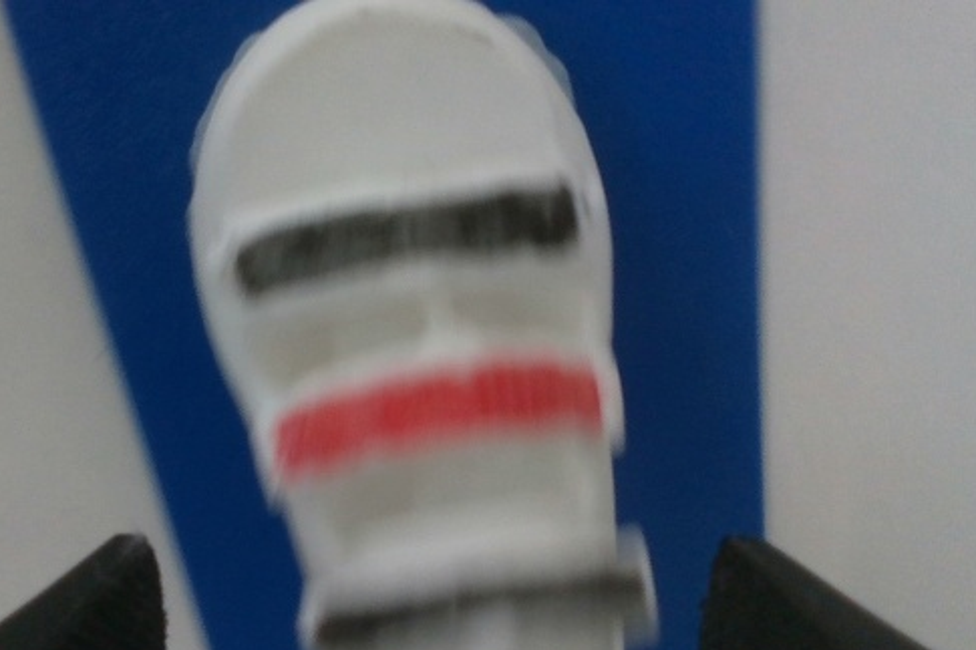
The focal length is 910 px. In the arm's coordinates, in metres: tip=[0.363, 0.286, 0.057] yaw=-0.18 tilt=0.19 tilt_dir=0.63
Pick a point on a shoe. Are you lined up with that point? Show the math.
Shoe: pixel (415, 403)
Spot straight below the gripper: (427, 612)
Offset right in the image ≈ -0.001 m
Offset up in the image ≈ 0.027 m
Image right, in the arm's axes = (cos(yaw), sin(yaw)) = (cos(-0.18), sin(-0.18)) = (0.984, -0.179)
Image up, in the arm's axes = (-sin(yaw), cos(yaw)) = (0.179, 0.984)
Move = offset right × image right + offset up × image up = -0.001 × (0.984, -0.179) + 0.027 × (0.179, 0.984) = (0.004, 0.027) m
New position = tip + move = (0.363, 0.286) + (0.004, 0.027) = (0.367, 0.313) m
Length of the move = √(0.004² + 0.027²) = 0.027 m
Lined up (within 0.02 m)? 0.027 ≥ 0.02, so no
